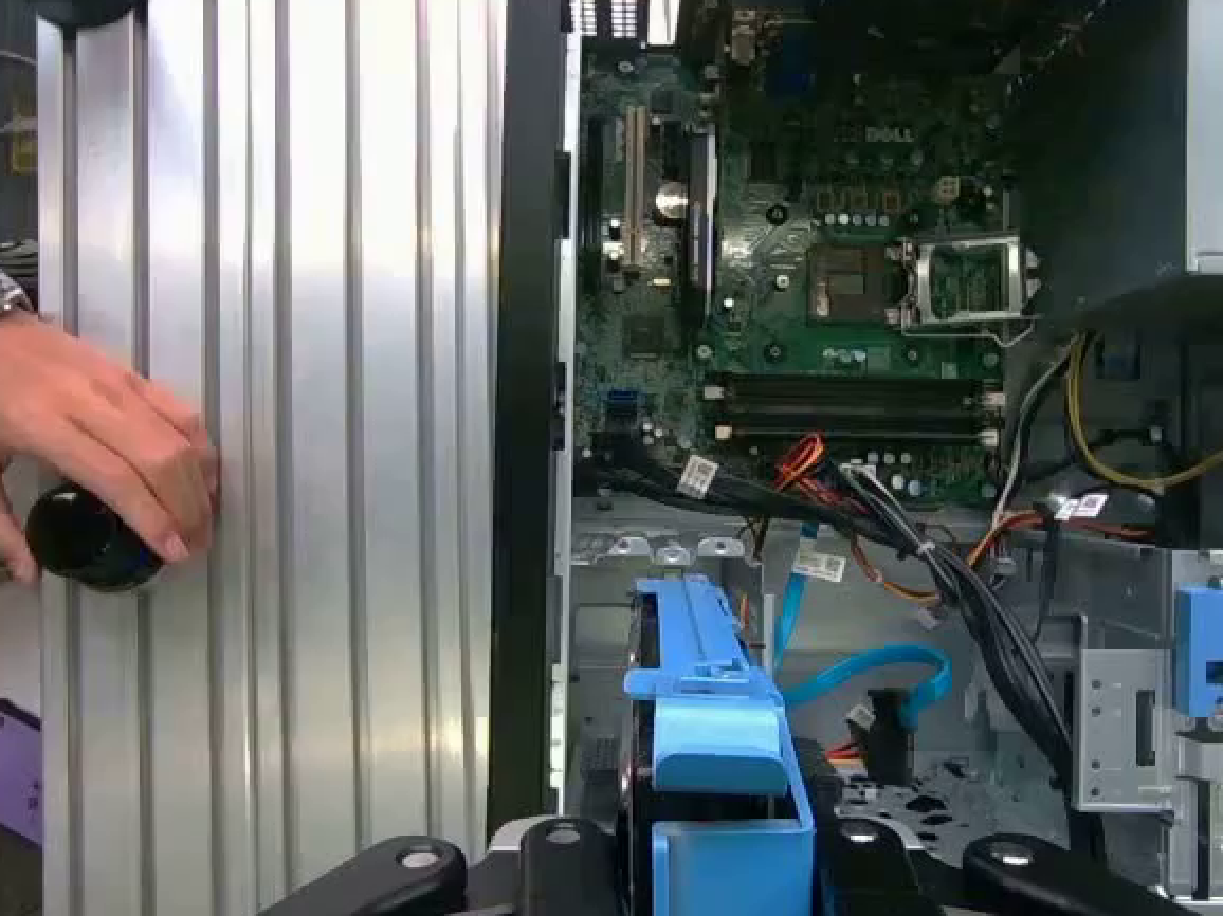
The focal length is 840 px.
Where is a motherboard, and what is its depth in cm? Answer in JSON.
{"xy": [800, 265], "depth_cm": 45.8}
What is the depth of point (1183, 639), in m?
0.306
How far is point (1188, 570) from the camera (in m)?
0.313
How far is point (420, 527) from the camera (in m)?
0.473
